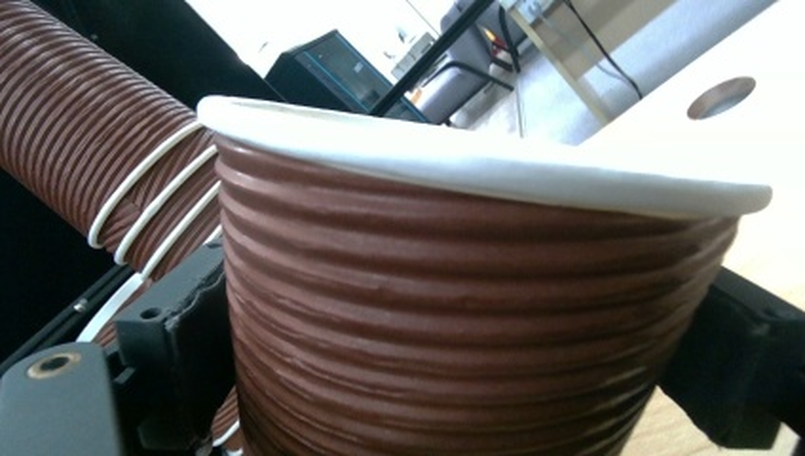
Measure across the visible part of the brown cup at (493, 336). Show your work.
Actual size ≈ 6.9 cm
Opposite edges: (231, 294), (666, 364)
Apparent size = √((666 - 231)² + (364 - 294)²) = 441 px
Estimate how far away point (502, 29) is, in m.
3.205
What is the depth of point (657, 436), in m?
0.208
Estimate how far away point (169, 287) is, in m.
0.072
